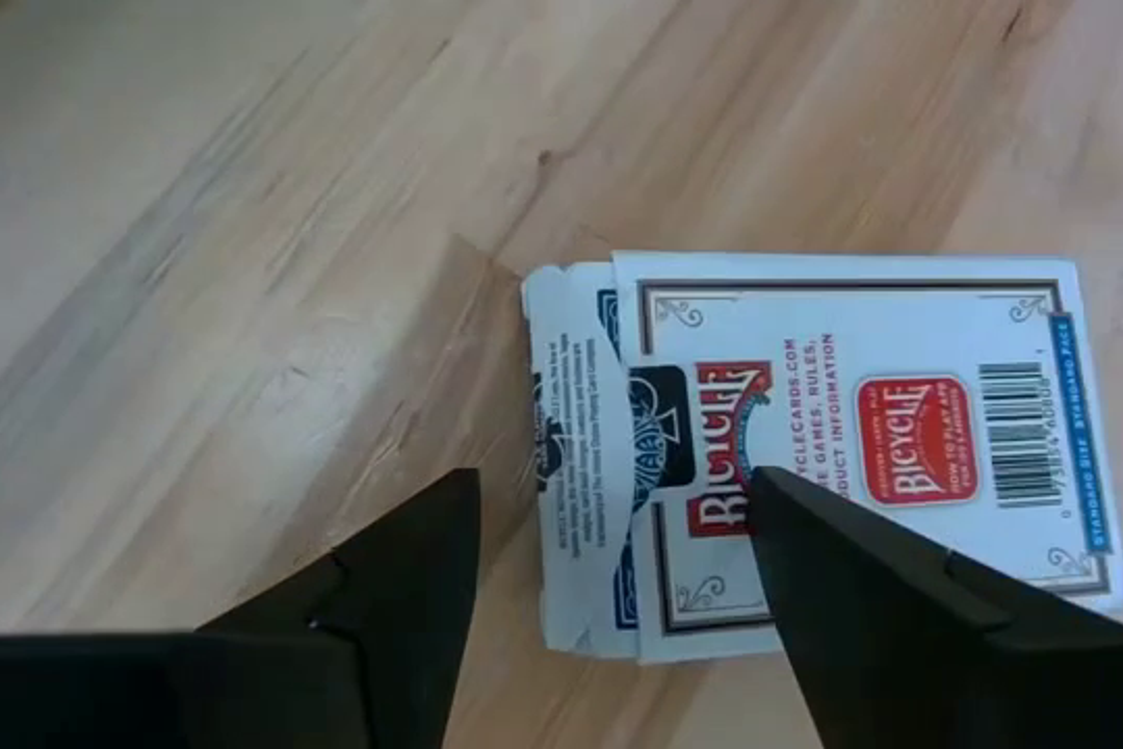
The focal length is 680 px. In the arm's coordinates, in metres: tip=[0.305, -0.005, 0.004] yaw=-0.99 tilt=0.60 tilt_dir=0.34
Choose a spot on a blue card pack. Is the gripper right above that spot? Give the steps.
Blue card pack: at (830, 446)
Spot straight below the gripper: (625, 498)
Error right in the image ~ 0.035 m
Error up in the image ~ 0.008 m
Image right, in the arm's axes = (cos(yaw), sin(yaw)) = (cos(-0.99), sin(-0.99)) = (0.549, -0.836)
Image up, in the arm's axes = (-sin(yaw), cos(yaw)) = (0.836, 0.549)
Move = error right * image right + error up * image up = 0.035 * (0.549, -0.836) + 0.008 * (0.836, 0.549) = (0.026, -0.025) m
Goal = tip + move = (0.305, -0.005) + (0.026, -0.025) = (0.331, -0.030) m
Distance to move = sqrt(0.026**2 + (-0.025)**2) = 0.036 m
Lined up (within 0.02 m)? 0.036 >= 0.02, so no
